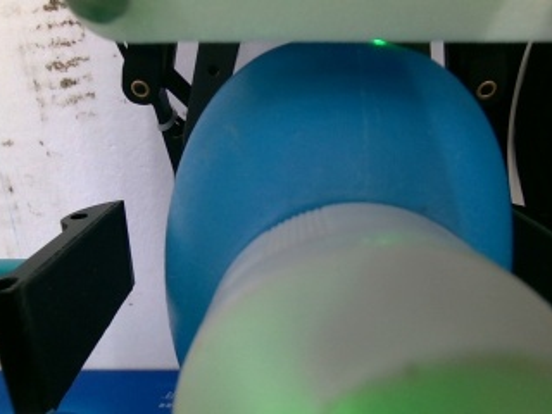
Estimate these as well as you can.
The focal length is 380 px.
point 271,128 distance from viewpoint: 3.2 inches
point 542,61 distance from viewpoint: 10.5 inches
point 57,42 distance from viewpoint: 9.1 inches
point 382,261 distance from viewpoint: 2.4 inches
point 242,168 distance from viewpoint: 3.2 inches
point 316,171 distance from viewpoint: 3.1 inches
